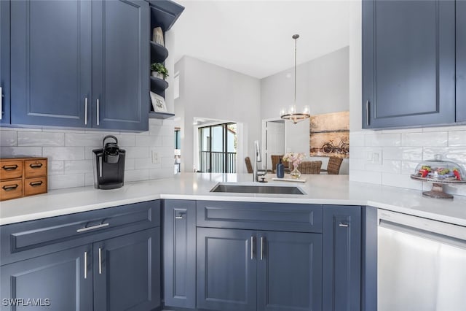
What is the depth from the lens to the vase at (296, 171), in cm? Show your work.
Edge pixels: (295, 164), (295, 178)
Real span parallel to the image plane ≈ 13.6 cm
Span in pixels = 178 - 164 = 14 px
Focal length ≈ 210 px
Depth = focal length × real span / span in pixels = 210 × 13.6 / 14 = 204.0 cm
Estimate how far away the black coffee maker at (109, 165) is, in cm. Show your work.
Edge pixels: (108, 134), (111, 189)
Real span parallel to the image plane ≈ 39.6 cm
Span in pixels = √((111 - 108)² + (189 - 134)²) = 55 px
Depth = focal length × real span / span in pixels = 210 × 39.6 / 55 = 151.2 cm
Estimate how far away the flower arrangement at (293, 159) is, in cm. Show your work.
Edge pixels: (283, 157), (303, 160)
Real span parallel to the image plane ≈ 19.7 cm
Span in pixels = √((303 - 283)² + (160 - 157)²) = 20 px
Depth = focal length × real span / span in pixels = 210 × 19.7 / 20 = 206.8 cm
